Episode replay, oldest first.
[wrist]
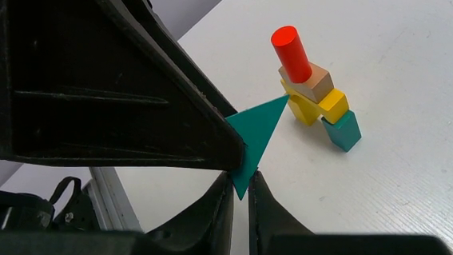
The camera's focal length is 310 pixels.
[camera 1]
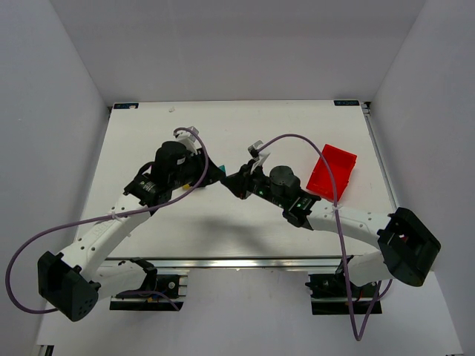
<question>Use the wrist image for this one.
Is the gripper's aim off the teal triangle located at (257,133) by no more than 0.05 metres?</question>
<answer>Yes.</answer>
